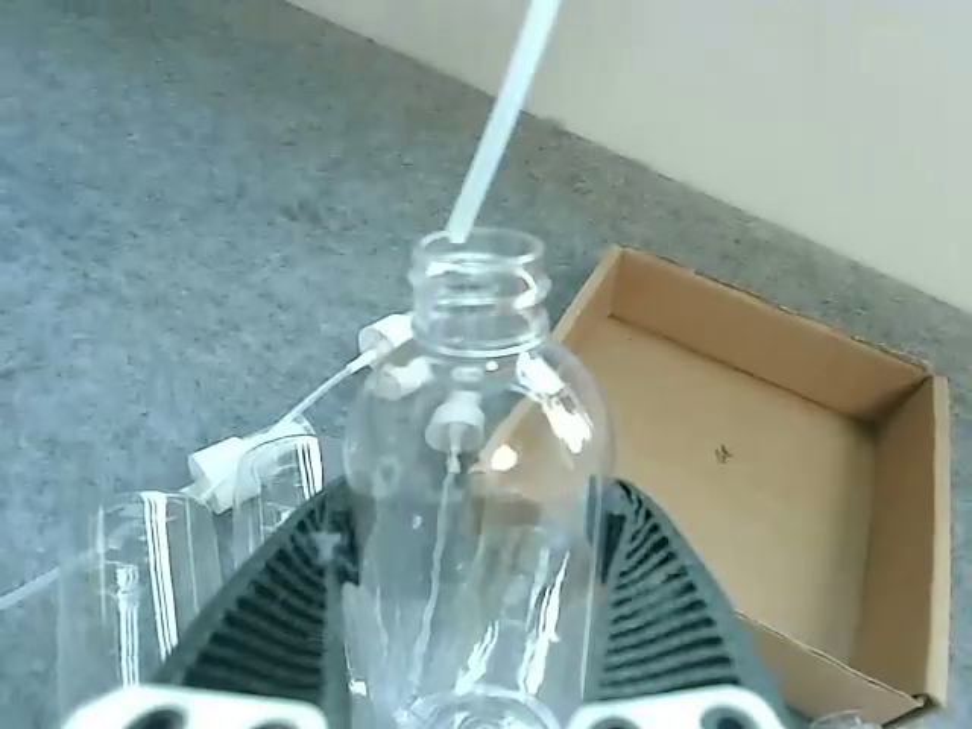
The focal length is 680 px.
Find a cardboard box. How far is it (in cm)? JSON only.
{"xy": [787, 439], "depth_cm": 30.7}
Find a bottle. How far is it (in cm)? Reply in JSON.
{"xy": [453, 637], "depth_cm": 11.4}
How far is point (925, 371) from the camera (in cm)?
29.5
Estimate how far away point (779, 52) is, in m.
0.390
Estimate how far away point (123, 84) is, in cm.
42.9
